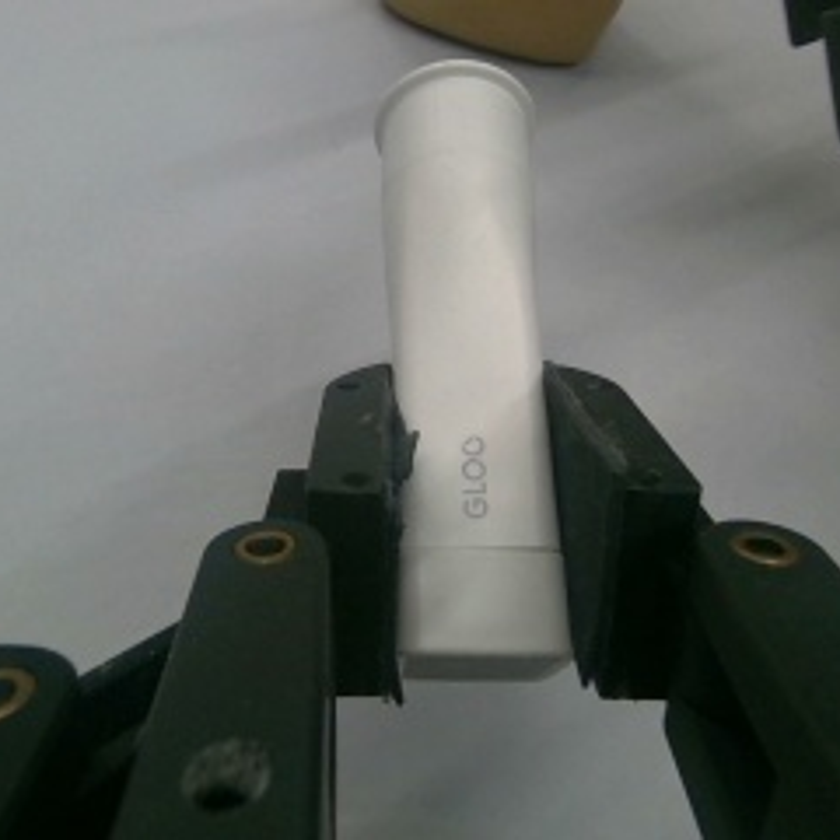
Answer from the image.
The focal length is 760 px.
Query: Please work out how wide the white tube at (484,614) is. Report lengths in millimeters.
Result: 17 mm.
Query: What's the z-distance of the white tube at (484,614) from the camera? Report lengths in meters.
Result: 0.079 m.
